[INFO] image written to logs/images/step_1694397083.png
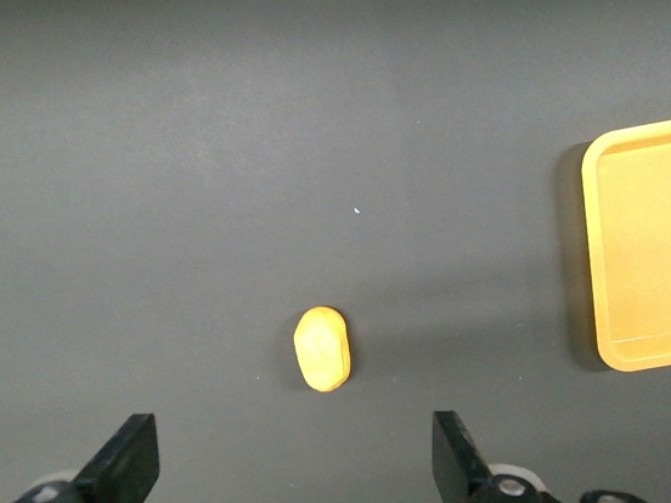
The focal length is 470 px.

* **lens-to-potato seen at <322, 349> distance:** 48.8 centimetres
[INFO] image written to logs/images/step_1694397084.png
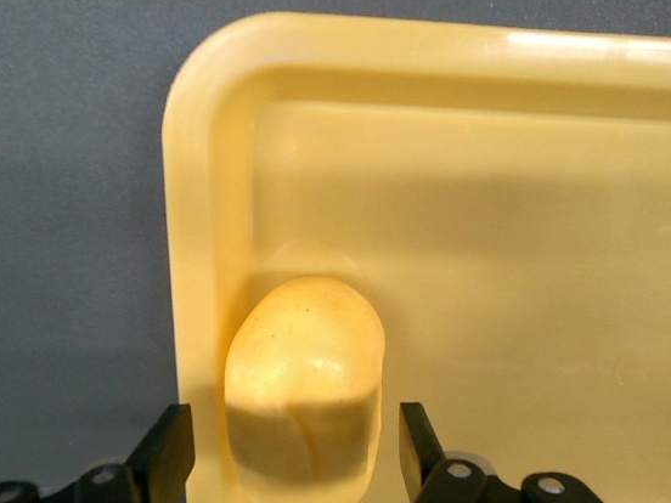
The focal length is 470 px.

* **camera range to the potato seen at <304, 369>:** 14.4 centimetres
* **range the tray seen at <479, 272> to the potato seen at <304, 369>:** 8.5 centimetres
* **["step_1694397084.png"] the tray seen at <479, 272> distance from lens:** 18.9 centimetres
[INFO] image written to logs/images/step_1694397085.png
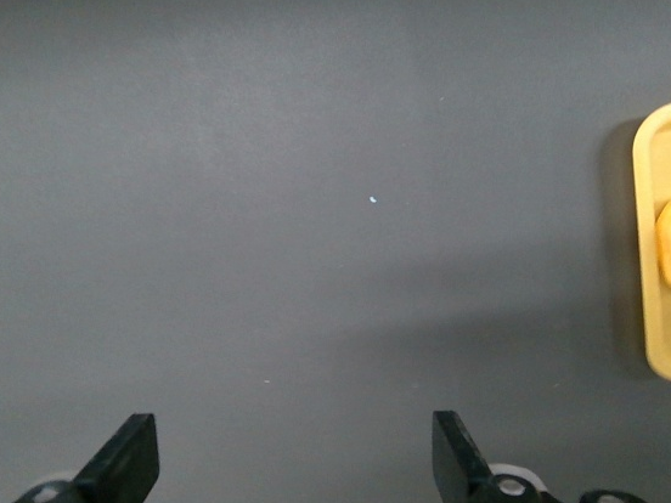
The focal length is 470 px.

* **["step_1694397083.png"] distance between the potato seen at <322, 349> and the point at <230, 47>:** 33.3 centimetres
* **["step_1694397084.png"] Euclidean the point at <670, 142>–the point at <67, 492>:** 22.6 centimetres
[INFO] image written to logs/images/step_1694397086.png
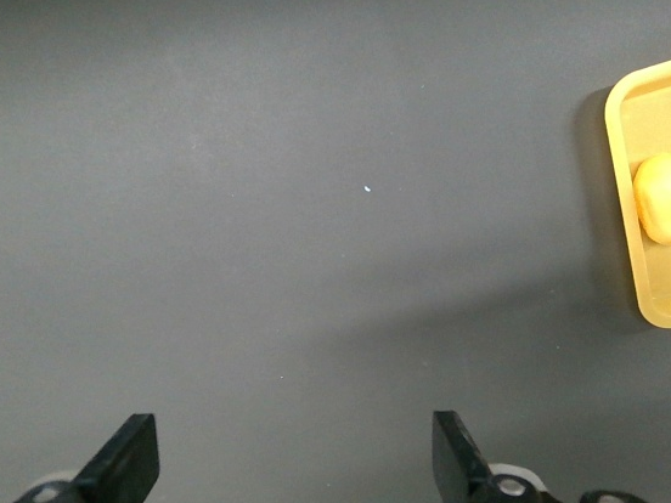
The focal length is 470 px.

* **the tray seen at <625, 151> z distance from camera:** 46.1 centimetres
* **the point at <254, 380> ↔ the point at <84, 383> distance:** 19.2 centimetres
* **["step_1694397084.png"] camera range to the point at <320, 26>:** 13.8 centimetres
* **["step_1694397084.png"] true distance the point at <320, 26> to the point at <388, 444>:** 17.0 centimetres
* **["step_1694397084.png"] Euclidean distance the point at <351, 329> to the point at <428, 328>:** 5.2 centimetres
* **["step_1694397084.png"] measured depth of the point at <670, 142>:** 18.0 centimetres
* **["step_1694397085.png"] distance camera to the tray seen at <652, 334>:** 45.1 centimetres
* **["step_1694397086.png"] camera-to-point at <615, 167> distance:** 46.4 centimetres
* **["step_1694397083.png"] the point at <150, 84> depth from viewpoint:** 50.5 centimetres
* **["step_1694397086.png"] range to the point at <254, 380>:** 52.0 centimetres
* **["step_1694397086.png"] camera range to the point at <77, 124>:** 47.5 centimetres
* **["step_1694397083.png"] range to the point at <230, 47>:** 50.1 centimetres
